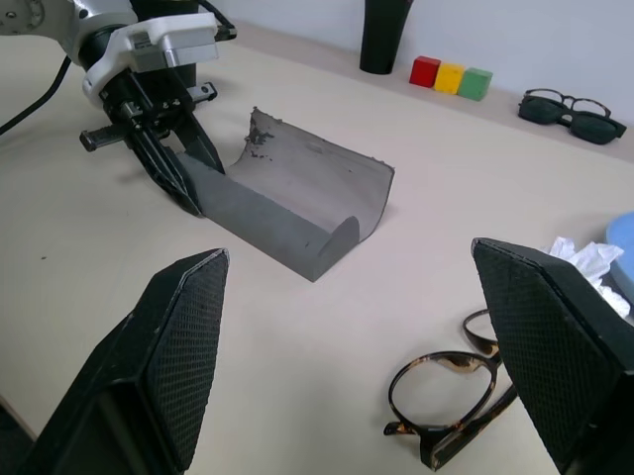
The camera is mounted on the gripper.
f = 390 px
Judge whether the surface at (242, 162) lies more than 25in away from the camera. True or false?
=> False.
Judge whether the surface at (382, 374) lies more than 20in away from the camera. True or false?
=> False.
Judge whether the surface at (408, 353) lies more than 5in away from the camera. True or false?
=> True.
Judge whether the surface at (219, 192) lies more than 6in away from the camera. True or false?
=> True.
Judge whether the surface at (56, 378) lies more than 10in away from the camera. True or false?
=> False.
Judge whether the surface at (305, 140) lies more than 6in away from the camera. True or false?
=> True.
